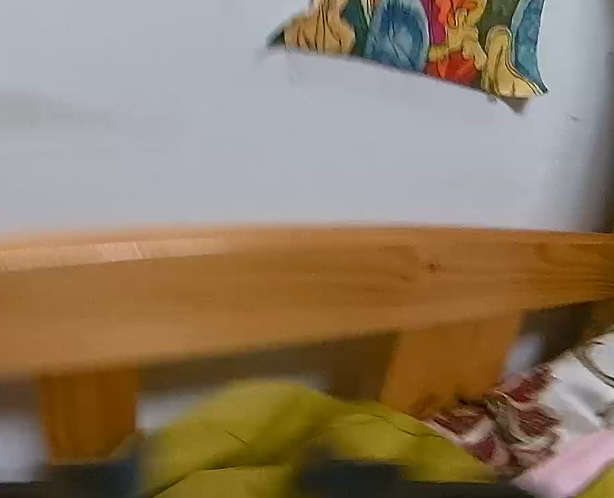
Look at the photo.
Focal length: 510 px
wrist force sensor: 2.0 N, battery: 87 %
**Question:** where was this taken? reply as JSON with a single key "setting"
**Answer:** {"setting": "indoors, beside what looks like a bed against a pale wall"}

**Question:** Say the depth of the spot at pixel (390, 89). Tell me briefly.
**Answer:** 0.314 m, roughly.

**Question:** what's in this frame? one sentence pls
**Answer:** A wooden rail runs across the frame in front of a pale wall with a colourful picture on it, with yellow-green fabric and other patterned cloth below.

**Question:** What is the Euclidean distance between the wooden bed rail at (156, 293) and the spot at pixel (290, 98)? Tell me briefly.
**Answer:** 0.142 m or so.

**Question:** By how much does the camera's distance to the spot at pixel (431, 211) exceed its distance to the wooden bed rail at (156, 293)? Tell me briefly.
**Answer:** by 0.154 m

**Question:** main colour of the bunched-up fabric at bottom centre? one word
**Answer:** Chartreuse

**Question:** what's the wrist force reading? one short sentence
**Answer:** The wrist force sensor reads 2.0 N.

